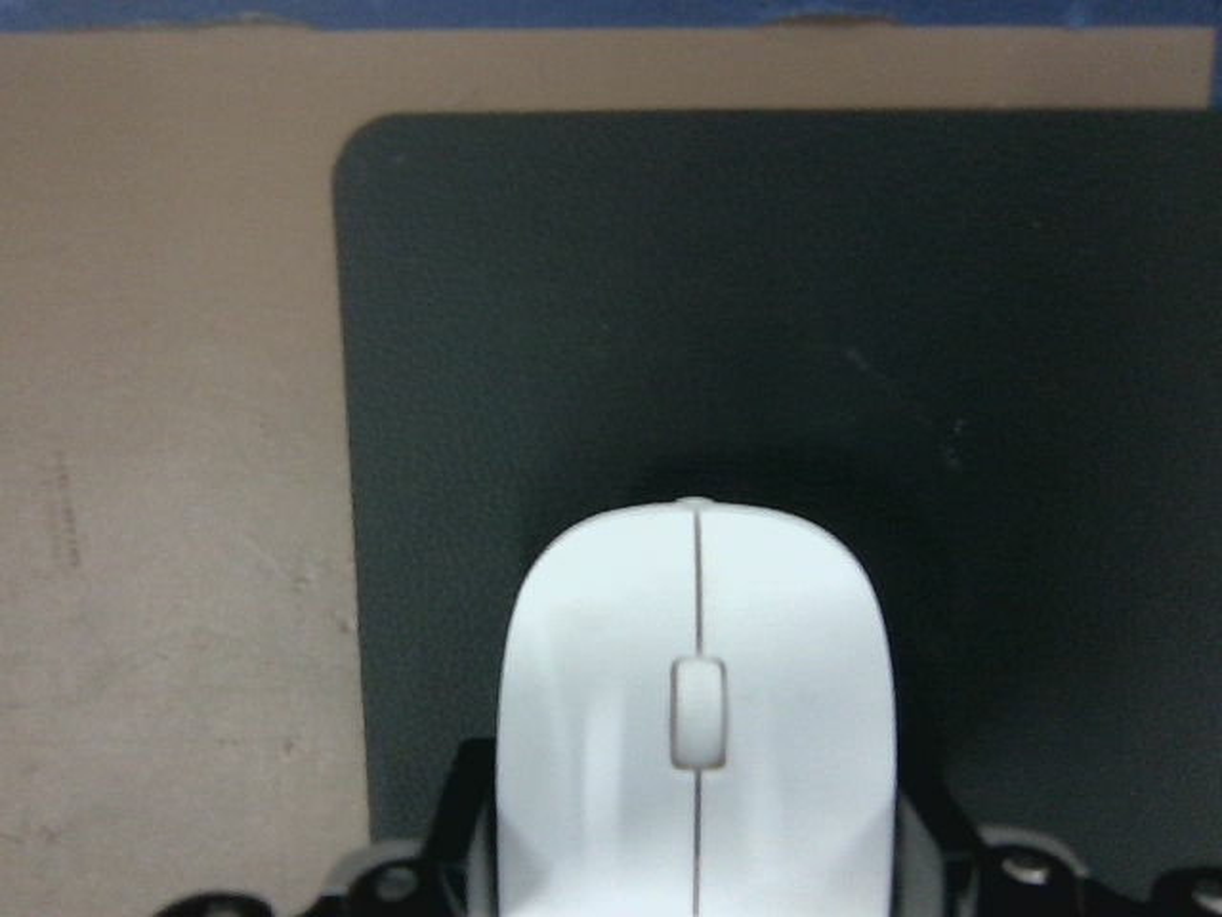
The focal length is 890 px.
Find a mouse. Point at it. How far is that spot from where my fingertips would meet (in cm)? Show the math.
Where the fingertips would meet: at (680, 778), depth: about 16.0 cm
Mouse: at (697, 707), depth: about 12.9 cm
Ahead = object depth - fingertip depth = 12.9 - 16.0 = -3.1 cm
Right of the fingertips: about 0.0 cm
Down from the fingertips: about -2.1 cm
Distance = sqrt(ahead^2 + right^2 + down^2) = sqrt((-3.1)^2 + 0.0^2 + (-2.1)^2) = 3.7 cm
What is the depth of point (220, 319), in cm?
14.6
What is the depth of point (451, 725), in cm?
15.8
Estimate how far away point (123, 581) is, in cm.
15.4
